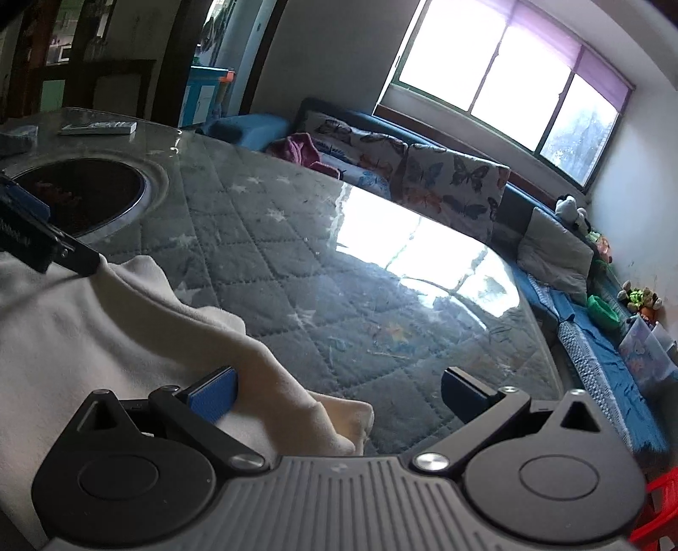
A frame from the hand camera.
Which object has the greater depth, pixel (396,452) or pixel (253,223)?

Pixel (253,223).

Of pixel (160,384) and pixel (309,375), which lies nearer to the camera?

Pixel (160,384).

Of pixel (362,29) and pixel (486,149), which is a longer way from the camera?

Pixel (486,149).

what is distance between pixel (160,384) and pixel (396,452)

13.4 centimeters.

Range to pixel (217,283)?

22.5 centimeters.

